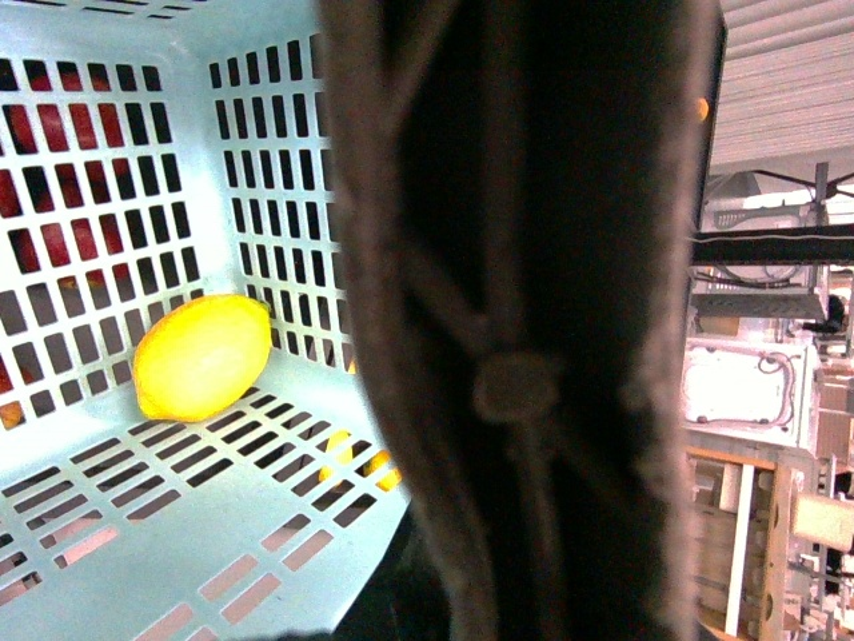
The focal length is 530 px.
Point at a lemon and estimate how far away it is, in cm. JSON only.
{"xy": [196, 361], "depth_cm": 28.4}
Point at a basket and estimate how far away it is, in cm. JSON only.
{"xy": [164, 143], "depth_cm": 28.3}
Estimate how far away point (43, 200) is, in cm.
24.8
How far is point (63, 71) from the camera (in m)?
0.242
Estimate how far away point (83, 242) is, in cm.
26.5
